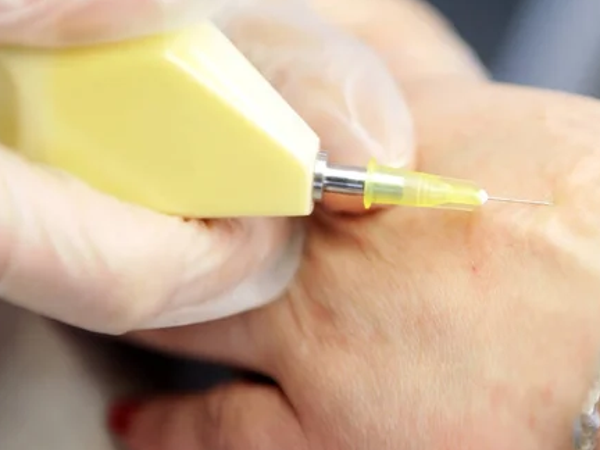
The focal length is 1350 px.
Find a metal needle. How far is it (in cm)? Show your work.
Position in the image: (520, 202)
Edges: (488, 197), (553, 204)
Size in the image = sqrt((553 - 488)^2 + (204 - 197)^2) = 65 px
Real size: about 1.3 cm
Depth = focal length * real size / size in the image = 1350 * 1.3 / 65 = 27.0 cm
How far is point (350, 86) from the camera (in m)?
0.276
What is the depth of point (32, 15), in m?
0.235
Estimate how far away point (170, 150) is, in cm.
24.2
